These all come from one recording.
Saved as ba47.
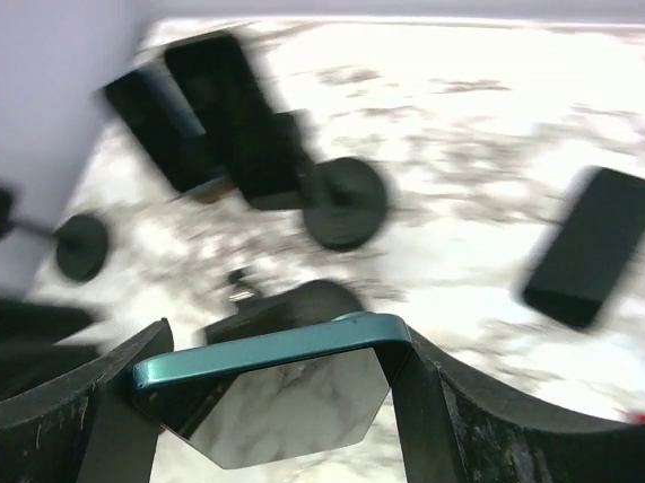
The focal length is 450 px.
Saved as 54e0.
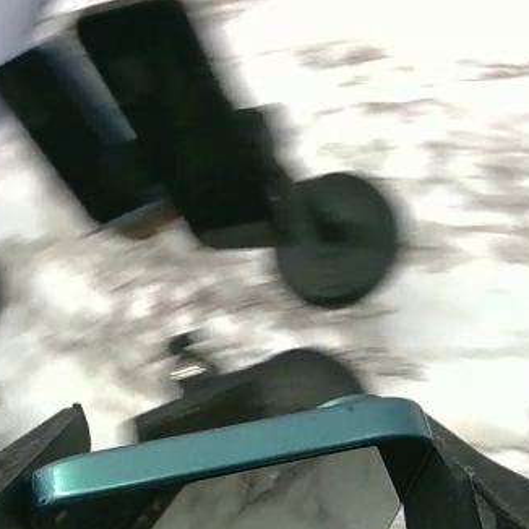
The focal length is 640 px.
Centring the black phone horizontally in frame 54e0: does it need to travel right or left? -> right
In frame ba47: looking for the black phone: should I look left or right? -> left
